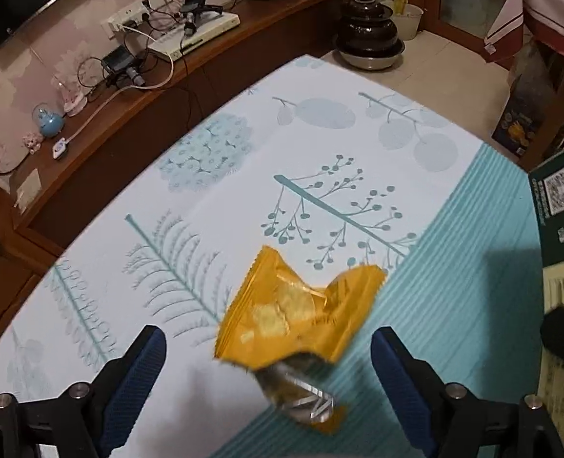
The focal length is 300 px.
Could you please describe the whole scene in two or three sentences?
A crumpled yellow-orange wrapper with a silvery part lies on a white and teal surface decorated with leafy plant patterns. Black gripper parts are visible along the bottom of the photo. In the background there is a dark brown wooden ledge with cables and power strips, along with some dark stacked round items near the floor.

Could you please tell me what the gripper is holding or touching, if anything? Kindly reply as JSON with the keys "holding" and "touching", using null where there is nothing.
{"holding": null, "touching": null}

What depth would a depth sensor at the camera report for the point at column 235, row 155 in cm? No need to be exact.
about 24 cm

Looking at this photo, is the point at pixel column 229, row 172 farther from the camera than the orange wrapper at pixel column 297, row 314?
yes

